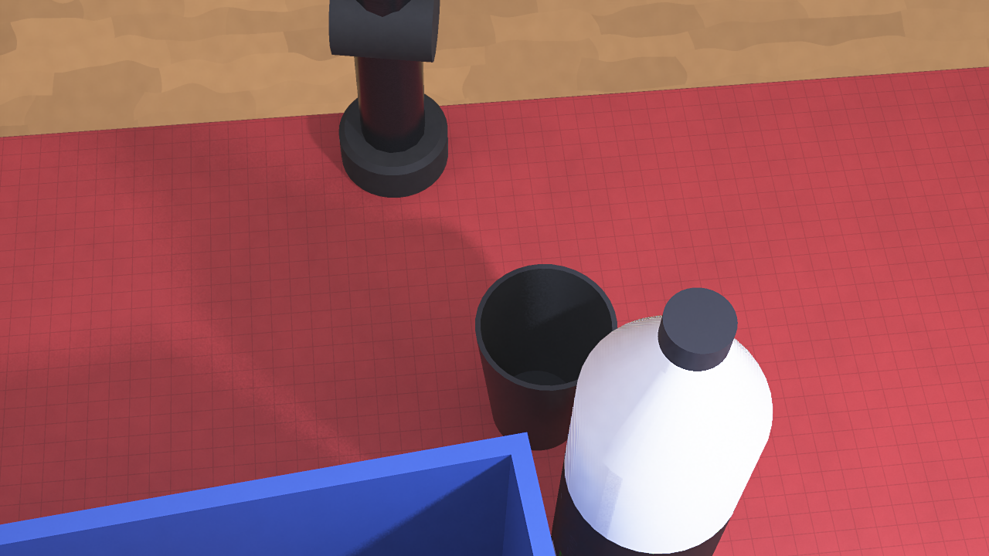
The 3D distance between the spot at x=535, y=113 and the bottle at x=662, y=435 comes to 44.0 cm.
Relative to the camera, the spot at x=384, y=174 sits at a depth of 94.0 cm.
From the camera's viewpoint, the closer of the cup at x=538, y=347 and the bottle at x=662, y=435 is the bottle.
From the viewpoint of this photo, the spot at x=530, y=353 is 88.6 cm away.
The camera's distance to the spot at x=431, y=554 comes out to 73.9 cm.
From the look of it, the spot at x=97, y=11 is 203.6 cm from the camera.
